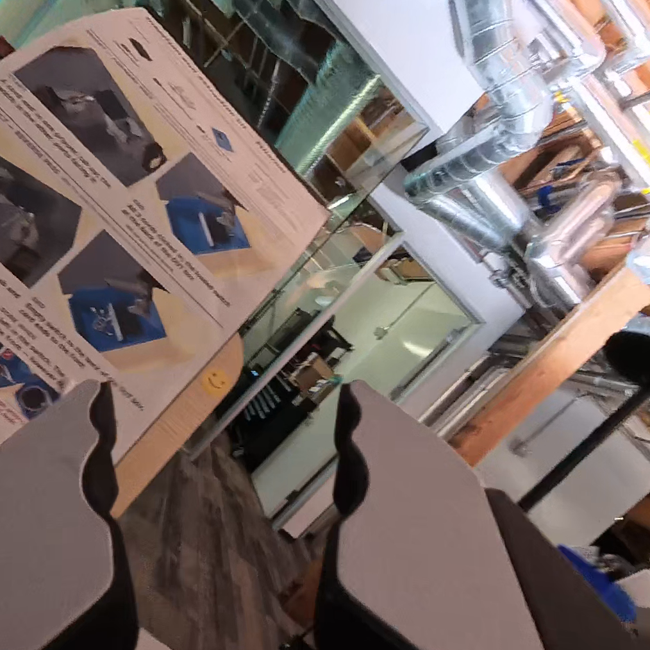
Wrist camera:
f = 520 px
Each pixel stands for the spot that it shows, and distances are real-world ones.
How long would a straight line from the point at (x=96, y=322) to the point at (x=636, y=54) be? Write numbers in words.
=> two hundred ninety-three centimetres
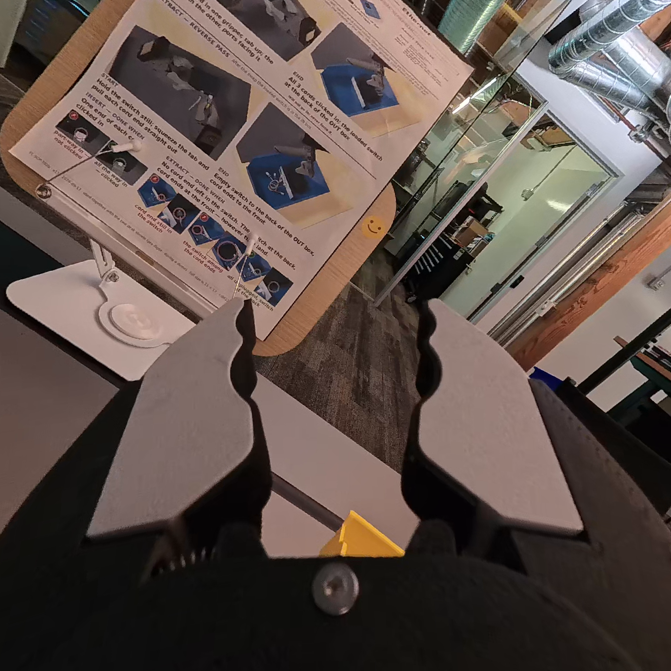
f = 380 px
How long would a straight line from the point at (x=202, y=591) to the point at (x=203, y=146) be? Write numbers in words.
=> forty centimetres
